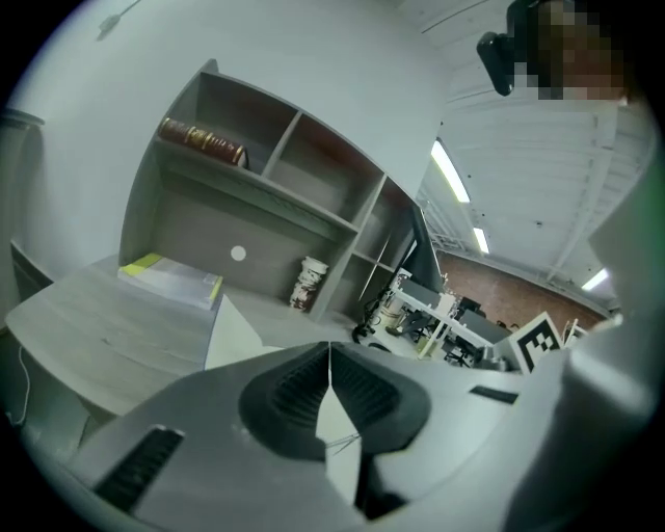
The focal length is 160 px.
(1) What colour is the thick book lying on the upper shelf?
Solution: Dark reddish-brown
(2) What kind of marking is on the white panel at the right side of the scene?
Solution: A black-and-white square fiducial marker
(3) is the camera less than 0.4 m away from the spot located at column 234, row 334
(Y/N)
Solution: Y
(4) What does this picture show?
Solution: A wide-angle view from a gripper facing a grey desk with a shelved hutch that holds a book, a stack of paper and a patterned cup, with a cluttered workspace in the background.
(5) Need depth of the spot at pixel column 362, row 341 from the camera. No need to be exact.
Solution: Looks like 0.48 m.
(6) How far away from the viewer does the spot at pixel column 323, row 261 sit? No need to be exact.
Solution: It's about 0.60 m away.
